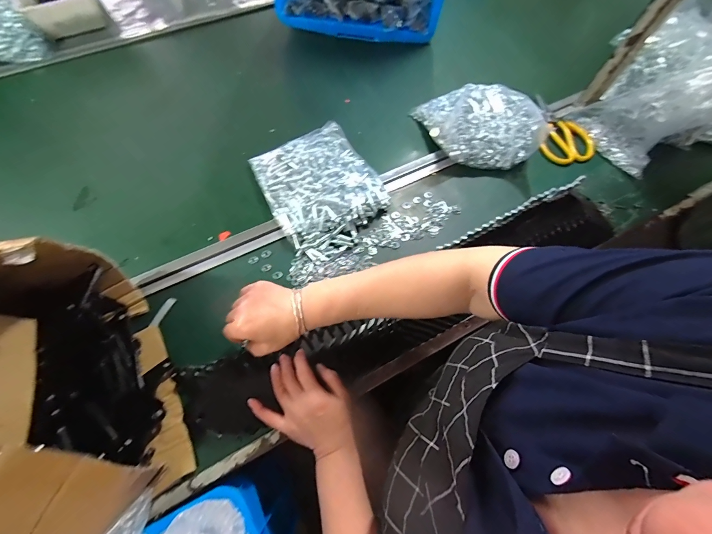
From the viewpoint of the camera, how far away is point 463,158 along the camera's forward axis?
59.9cm

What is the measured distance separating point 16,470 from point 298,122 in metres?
0.706

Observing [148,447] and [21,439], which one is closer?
[21,439]

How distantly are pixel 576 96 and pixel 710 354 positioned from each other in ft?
2.307

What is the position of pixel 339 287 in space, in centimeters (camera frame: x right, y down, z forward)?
(-2.0, 2.5, 38.0)

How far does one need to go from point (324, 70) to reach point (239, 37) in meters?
0.301

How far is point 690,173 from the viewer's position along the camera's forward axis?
0.704m

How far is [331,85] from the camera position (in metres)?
0.733

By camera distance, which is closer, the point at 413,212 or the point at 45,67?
the point at 413,212

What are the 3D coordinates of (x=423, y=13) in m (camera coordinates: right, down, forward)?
(0.159, -0.599, 0.754)

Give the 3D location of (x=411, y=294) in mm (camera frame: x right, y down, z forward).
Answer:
(65, 32, 374)

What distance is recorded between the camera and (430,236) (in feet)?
1.851

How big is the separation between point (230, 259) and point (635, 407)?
523 millimetres

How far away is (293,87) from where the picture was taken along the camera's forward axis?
768 millimetres

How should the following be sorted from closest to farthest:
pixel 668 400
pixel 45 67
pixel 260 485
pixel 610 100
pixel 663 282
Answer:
pixel 668 400
pixel 663 282
pixel 260 485
pixel 610 100
pixel 45 67

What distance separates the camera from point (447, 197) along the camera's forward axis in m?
0.603

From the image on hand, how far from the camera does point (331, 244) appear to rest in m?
0.549

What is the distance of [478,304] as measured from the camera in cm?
36.5

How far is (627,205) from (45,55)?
1291 mm

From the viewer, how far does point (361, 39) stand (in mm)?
779

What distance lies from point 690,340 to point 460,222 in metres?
0.413

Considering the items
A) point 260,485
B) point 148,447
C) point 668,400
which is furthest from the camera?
point 260,485

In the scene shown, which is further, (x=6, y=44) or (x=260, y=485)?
(x=6, y=44)
